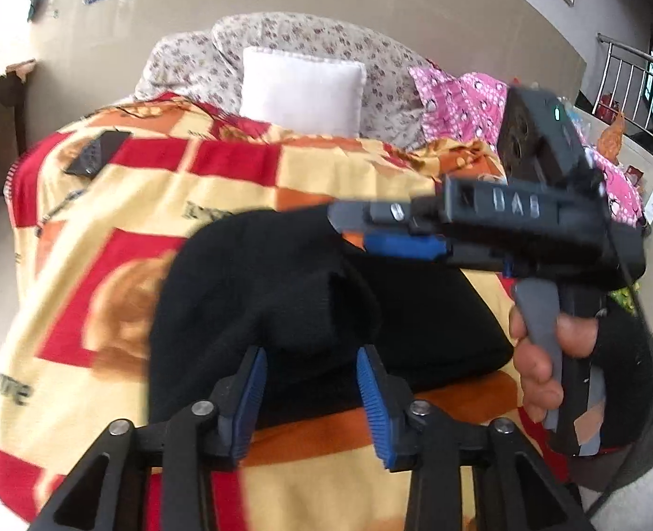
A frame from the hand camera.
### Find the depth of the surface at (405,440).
About 6.7 centimetres

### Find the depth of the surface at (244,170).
About 34.1 centimetres

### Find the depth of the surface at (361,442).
About 16.1 centimetres

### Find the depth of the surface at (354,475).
About 14.2 centimetres

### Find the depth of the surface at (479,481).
About 5.7 centimetres

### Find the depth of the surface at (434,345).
About 19.7 centimetres

